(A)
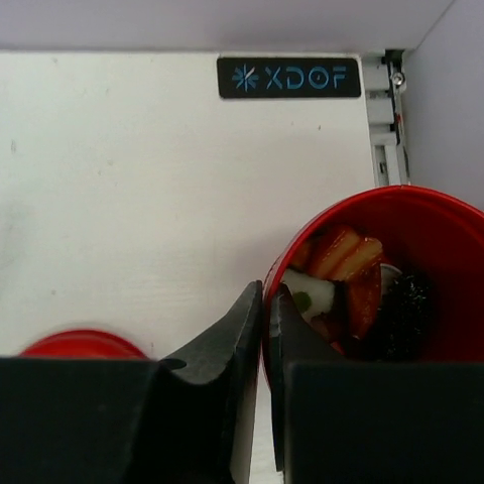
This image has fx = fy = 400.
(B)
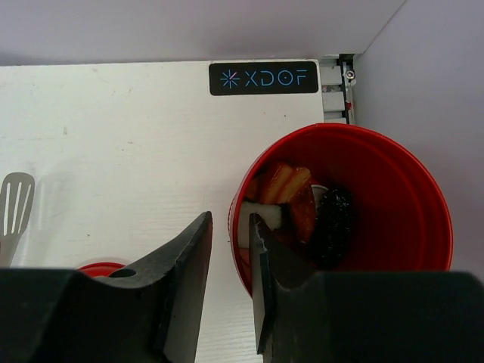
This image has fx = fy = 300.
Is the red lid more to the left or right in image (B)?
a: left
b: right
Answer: a: left
